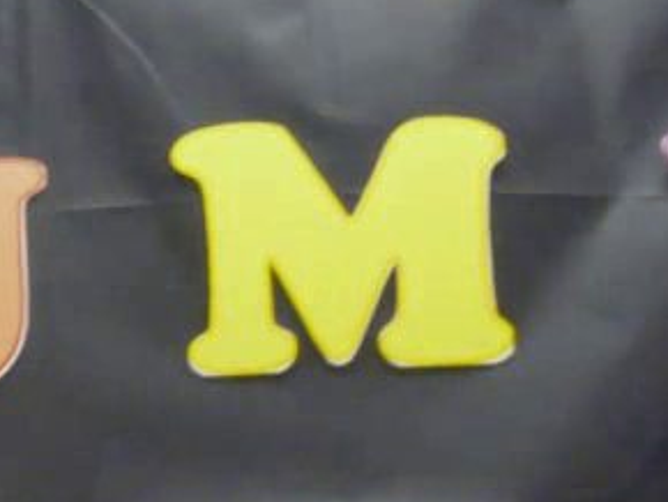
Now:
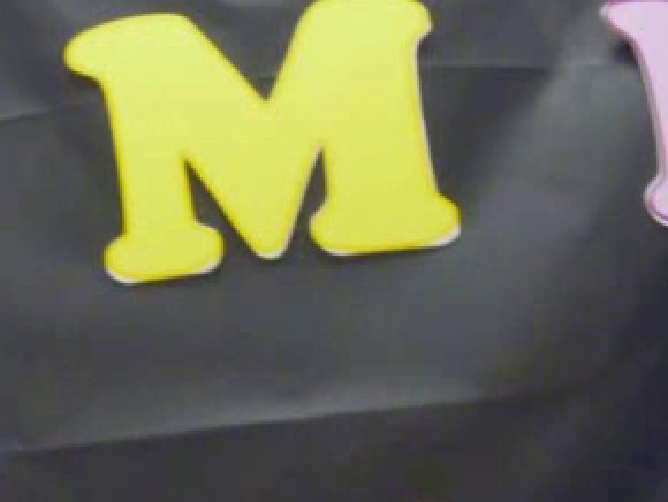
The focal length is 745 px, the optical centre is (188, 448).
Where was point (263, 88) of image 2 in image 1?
[348, 203]
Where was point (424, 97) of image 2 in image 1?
[493, 222]
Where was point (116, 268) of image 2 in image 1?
[196, 360]
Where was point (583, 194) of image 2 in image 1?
[629, 321]
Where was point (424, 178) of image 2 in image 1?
[486, 299]
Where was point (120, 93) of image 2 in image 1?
[218, 196]
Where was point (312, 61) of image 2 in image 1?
[394, 180]
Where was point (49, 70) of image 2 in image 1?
[154, 165]
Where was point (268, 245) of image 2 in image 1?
[338, 352]
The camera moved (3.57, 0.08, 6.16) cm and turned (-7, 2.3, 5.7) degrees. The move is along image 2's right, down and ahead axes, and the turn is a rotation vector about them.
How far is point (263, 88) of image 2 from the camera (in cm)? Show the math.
Match in image 1: (348, 203)
Lens distortion: too large to triangulate
Depth by eye ≈ 65.7 cm
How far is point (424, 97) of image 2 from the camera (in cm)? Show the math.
Match in image 1: (493, 222)
Lens distortion: too large to triangulate
Depth by eye ≈ 64.5 cm
